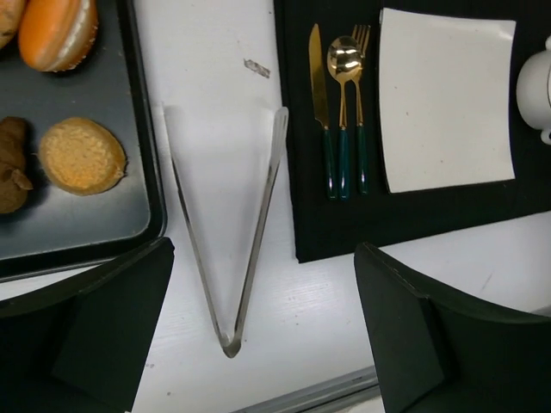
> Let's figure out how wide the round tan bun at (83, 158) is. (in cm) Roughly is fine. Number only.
6
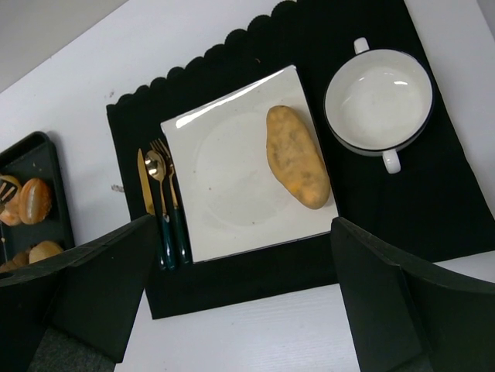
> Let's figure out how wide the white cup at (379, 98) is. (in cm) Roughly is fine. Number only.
11
